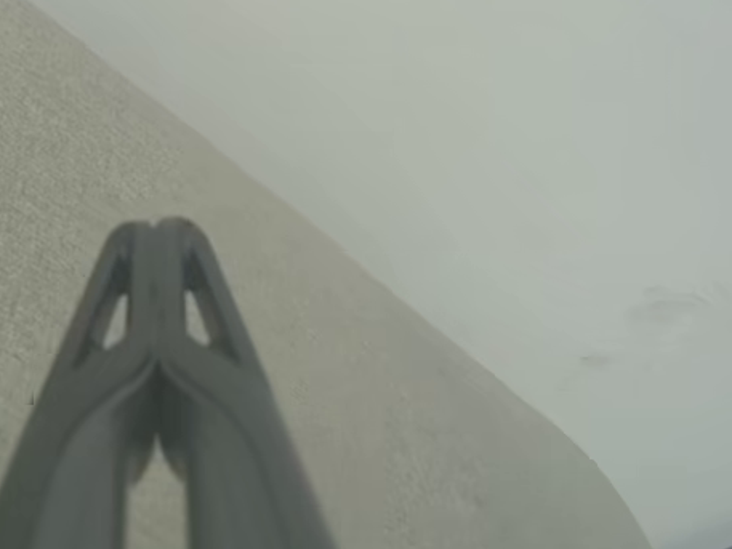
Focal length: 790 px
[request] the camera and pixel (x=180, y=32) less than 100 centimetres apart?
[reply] Yes
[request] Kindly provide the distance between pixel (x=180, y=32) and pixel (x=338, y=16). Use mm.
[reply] 130 millimetres
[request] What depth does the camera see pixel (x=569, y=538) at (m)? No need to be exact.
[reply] 0.53 metres
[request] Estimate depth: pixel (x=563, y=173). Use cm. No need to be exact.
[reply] 79 centimetres
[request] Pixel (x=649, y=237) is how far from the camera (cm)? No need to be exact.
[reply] 86 centimetres
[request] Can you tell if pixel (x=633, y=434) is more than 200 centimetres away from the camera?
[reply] No
